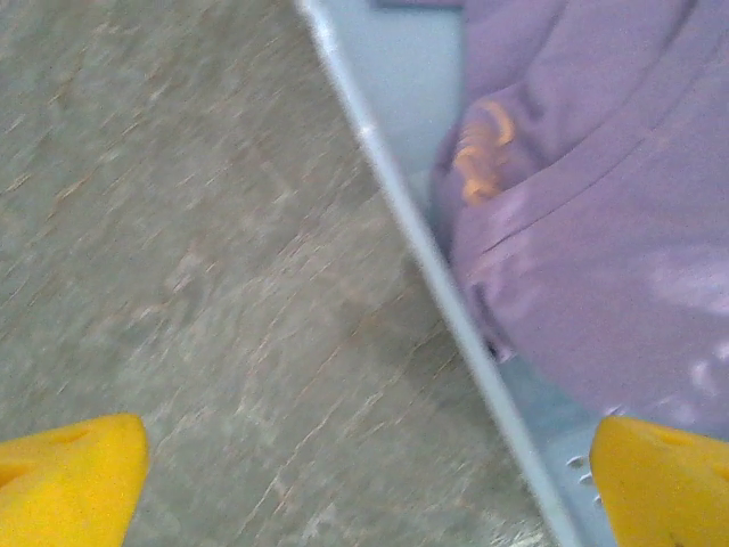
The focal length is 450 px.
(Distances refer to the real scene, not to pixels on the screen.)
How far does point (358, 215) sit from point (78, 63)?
19.0cm

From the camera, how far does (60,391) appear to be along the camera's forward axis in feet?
0.848

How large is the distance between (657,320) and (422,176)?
0.124 meters

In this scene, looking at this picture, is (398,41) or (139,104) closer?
(398,41)

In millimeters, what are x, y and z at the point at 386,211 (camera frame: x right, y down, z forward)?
(9, -31, 233)

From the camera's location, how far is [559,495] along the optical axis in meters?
0.223

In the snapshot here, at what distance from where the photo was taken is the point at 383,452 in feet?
0.768

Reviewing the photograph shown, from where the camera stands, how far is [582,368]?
0.156m

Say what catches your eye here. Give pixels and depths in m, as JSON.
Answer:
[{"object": "lavender T-shirt", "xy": [592, 228], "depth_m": 0.161}]

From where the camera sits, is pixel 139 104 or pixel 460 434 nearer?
pixel 460 434

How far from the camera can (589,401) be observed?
15.9cm

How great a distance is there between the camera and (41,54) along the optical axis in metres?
0.261

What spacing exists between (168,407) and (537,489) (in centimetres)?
20.3

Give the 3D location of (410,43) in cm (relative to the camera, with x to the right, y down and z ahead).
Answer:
(2.1, -11.7, 23.0)

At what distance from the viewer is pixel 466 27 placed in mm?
222

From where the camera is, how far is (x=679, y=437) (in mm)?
80

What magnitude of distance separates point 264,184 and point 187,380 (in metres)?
0.117
